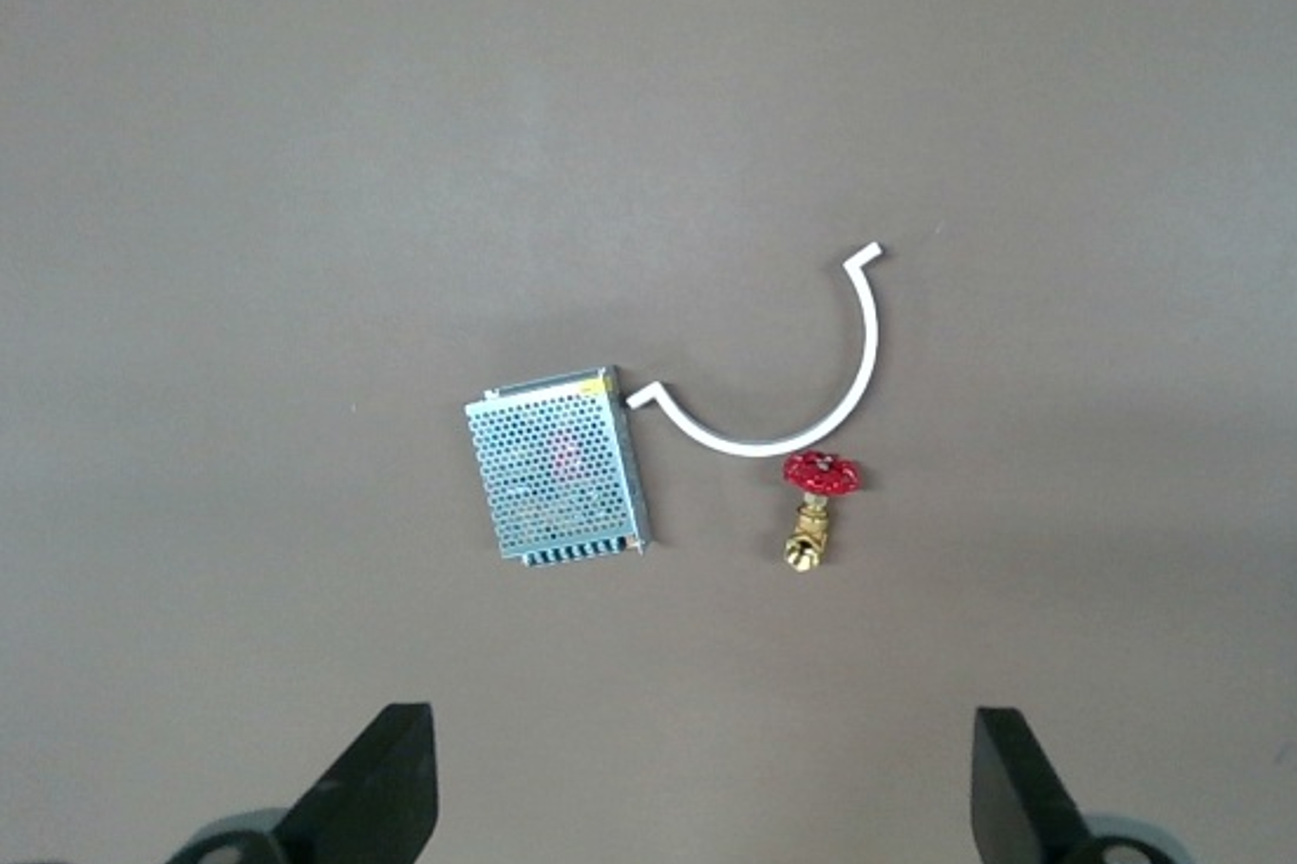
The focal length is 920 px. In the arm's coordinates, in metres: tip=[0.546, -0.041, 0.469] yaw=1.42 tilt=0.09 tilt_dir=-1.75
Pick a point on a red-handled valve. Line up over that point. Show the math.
Red-handled valve: pixel (813, 472)
Spot straight below the gripper: (807, 446)
Error right in the picture ≈ 0.004 m
Error up in the picture ≈ -0.015 m
Picture right, in the arm's axes = (cos(yaw), sin(yaw)) = (cos(1.42), sin(1.42)) = (0.150, 0.989)
Picture up, in the arm's axes = (-sin(yaw), cos(yaw)) = (-0.989, 0.150)
Move = error right · picture right + error up · picture up = 0.004 · (0.150, 0.989) + (-0.015) · (-0.989, 0.150) = (0.015, 0.002) m
Goal = tip + move = (0.546, -0.041) + (0.015, 0.002) = (0.561, -0.039) m
Length of the move = √(0.015² + 0.002²) = 0.015 m
Lined up to begin with (within 0.02 m)? 0.015 < 0.02, so yes
